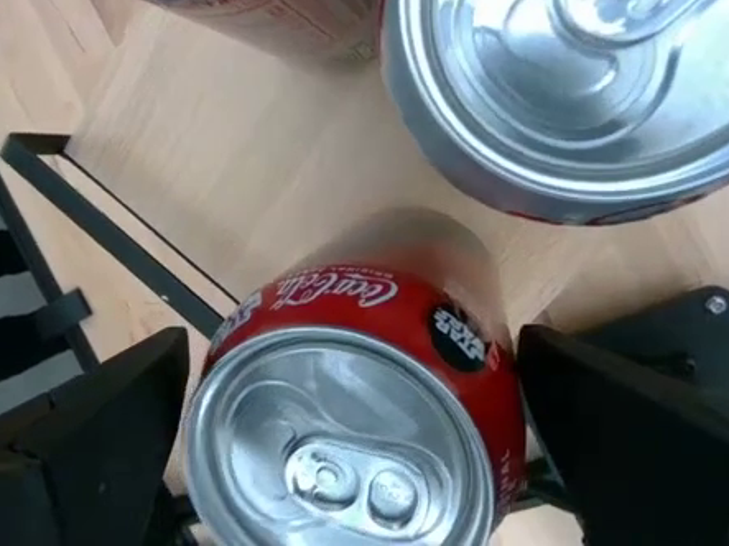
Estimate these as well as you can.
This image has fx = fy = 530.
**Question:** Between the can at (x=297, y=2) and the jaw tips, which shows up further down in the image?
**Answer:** the jaw tips

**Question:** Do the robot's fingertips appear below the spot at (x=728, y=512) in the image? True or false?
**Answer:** false

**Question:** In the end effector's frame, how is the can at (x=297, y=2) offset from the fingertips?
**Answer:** 1.3 cm left, 6.6 cm up, 2.6 cm forward

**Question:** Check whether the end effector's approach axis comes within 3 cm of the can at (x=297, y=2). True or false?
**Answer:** false

